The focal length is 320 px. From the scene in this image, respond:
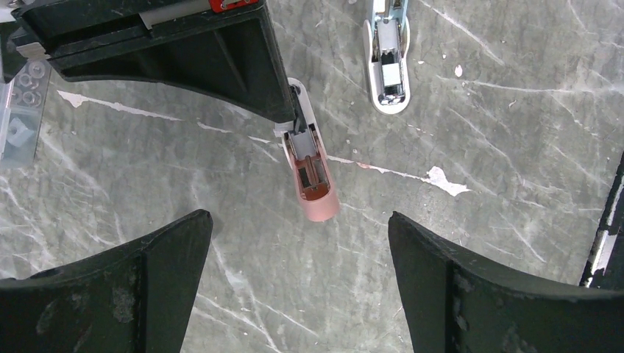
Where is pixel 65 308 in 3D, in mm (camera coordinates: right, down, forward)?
(-48, 25, 61)

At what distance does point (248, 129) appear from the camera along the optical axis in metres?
0.24

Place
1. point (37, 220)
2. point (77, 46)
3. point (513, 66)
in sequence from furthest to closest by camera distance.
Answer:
point (37, 220)
point (513, 66)
point (77, 46)

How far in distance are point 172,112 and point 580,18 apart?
0.31 m

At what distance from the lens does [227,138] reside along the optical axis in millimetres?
246

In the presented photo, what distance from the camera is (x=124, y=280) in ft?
0.26

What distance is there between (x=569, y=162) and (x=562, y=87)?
0.182ft

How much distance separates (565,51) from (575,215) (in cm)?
12.3

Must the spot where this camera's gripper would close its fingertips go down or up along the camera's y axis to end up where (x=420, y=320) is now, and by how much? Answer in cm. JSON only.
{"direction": "down", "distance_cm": 3.0}

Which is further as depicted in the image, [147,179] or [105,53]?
[147,179]

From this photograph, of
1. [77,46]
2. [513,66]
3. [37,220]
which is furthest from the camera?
[37,220]

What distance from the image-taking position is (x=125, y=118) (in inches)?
9.74

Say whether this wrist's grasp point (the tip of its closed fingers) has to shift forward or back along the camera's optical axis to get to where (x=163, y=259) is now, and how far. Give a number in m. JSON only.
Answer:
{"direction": "back", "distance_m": 0.048}

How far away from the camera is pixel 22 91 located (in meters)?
0.23

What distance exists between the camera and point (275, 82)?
18.0 centimetres

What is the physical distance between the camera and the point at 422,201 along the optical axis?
0.799ft

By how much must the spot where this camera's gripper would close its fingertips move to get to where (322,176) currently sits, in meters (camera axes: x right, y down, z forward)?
(0.014, -0.019, 0.072)

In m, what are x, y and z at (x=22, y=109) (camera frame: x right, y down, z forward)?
(-0.213, -0.051, 0.232)

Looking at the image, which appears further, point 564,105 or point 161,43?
point 564,105

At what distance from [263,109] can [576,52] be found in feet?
0.76

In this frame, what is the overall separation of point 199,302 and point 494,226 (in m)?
0.24

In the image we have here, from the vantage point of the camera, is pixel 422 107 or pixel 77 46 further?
pixel 422 107

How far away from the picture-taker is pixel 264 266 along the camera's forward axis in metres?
0.25

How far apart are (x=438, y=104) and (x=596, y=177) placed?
5.17 inches

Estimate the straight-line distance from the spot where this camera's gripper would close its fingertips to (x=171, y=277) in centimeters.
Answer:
6.1

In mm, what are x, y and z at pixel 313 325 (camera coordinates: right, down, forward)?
(2, 118, 255)

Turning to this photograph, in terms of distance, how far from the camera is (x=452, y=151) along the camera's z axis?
0.24m
